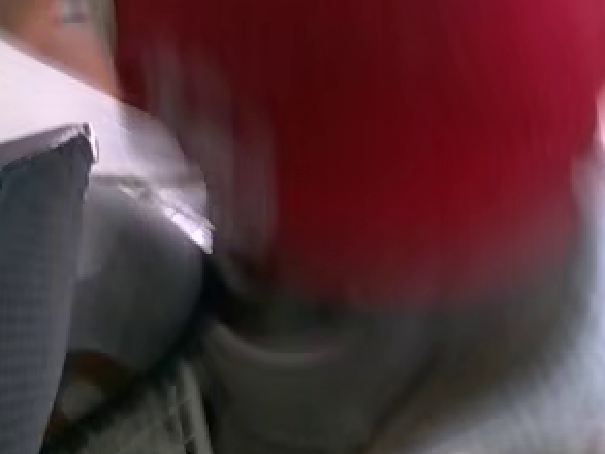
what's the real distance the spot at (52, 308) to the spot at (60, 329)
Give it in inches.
0.2
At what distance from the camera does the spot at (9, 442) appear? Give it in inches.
3.0
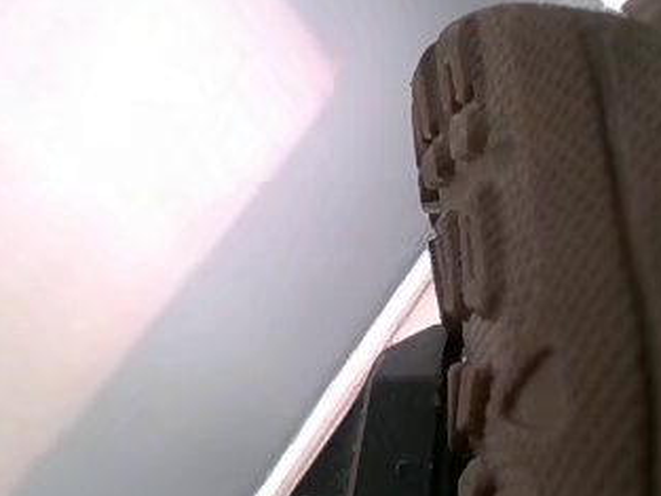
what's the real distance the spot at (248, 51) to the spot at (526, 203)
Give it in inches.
35.2
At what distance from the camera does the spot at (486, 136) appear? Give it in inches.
2.7
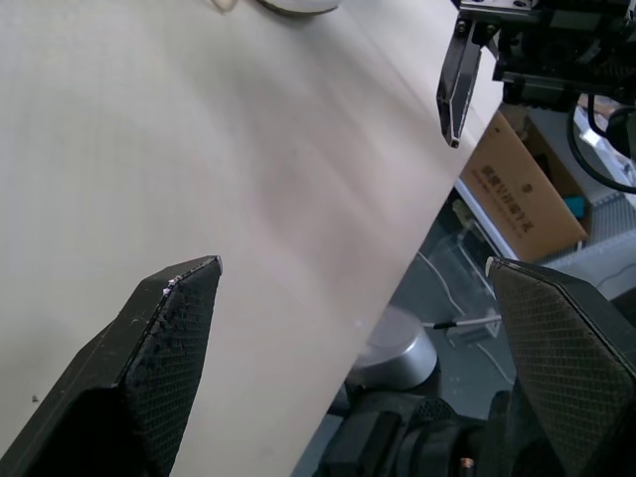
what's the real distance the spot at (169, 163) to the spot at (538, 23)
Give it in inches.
7.0
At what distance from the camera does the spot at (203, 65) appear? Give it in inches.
7.9
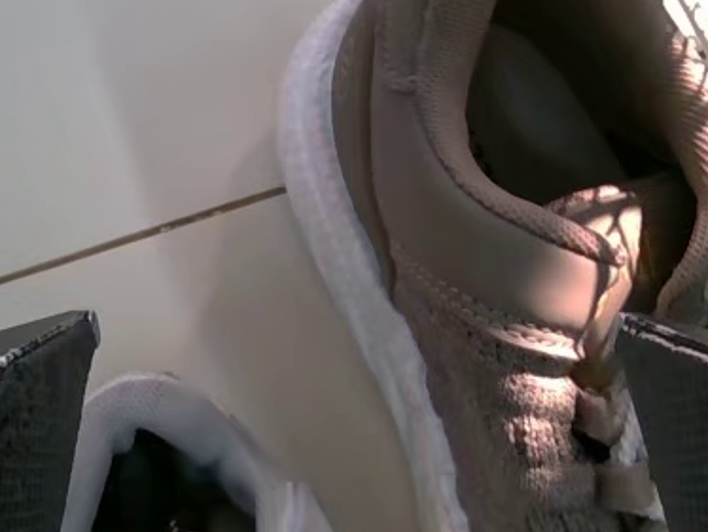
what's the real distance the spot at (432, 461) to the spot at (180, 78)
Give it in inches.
5.8
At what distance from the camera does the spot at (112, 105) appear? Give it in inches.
9.3
